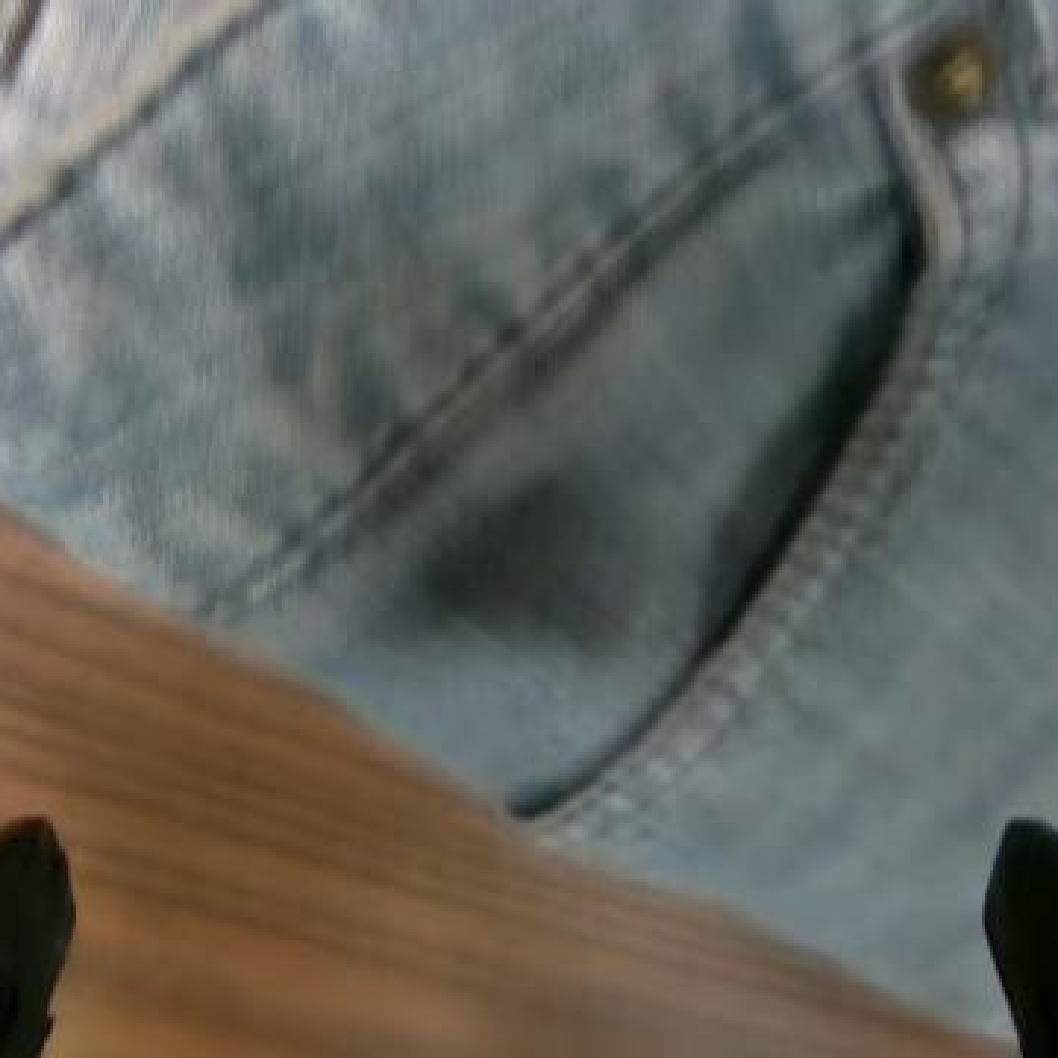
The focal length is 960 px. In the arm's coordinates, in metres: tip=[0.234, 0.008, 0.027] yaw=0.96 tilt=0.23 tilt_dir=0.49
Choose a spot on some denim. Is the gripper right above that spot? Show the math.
Denim: at (812, 445)
Spot straight below the gripper: (468, 615)
Gap right in the image ≈ 0.048 m
Gap up in the image ≈ 0.021 m
Image right, in the arm's axes = (cos(yaw), sin(yaw)) = (cos(0.96), sin(0.96)) = (0.574, 0.819)
Image up, in the arm's axes = (-sin(yaw), cos(yaw)) = (-0.819, 0.574)
Move = gap right · image right + gap up · image up = 0.048 · (0.574, 0.819) + 0.021 · (-0.819, 0.574) = (0.010, 0.051) m
Goal = tip + move = (0.234, 0.008) + (0.010, 0.051) = (0.244, 0.059) m
Length of the move = √(0.010² + 0.051²) = 0.052 m
Lined up (within 0.02 m)? 0.052 ≥ 0.02, so no
